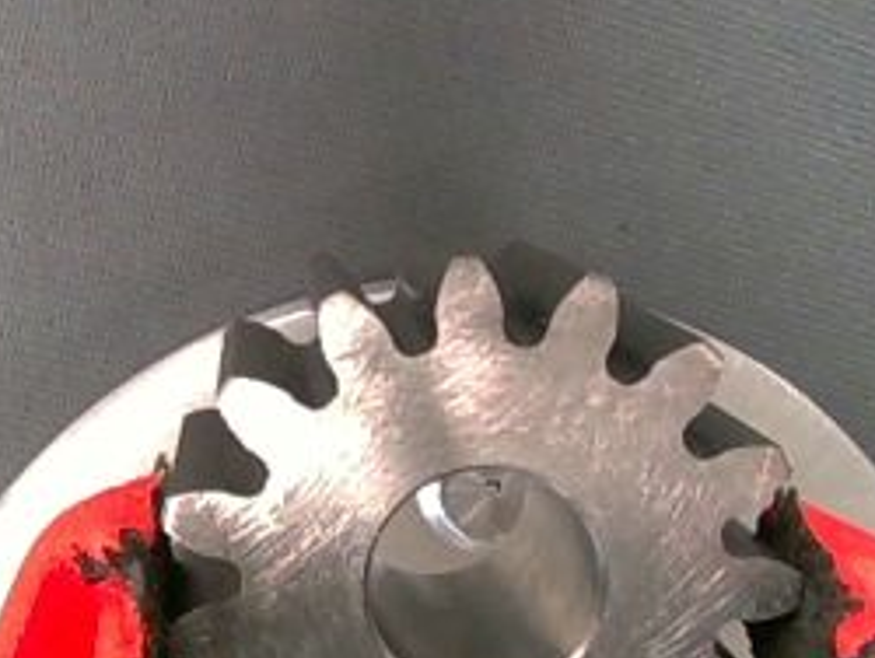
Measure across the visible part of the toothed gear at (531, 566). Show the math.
True span ~ 3.4 cm
Edges: (230, 595), (750, 546)
Span in pixels = sqrt((750 - 230)**2 + (595 - 546)**2) = 522 px
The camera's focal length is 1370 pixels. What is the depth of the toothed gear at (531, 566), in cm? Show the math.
Distance from the camera = focal length * true span / span in pixels = 1370 * 3.4 / 522 = 8.9 cm
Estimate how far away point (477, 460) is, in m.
0.087
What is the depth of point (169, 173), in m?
0.161
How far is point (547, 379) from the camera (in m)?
0.087
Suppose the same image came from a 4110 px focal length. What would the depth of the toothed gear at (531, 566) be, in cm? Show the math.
Distance from the camera = focal length * true span / span in pixels = 4110 * 3.4 / 522 = 26.8 cm
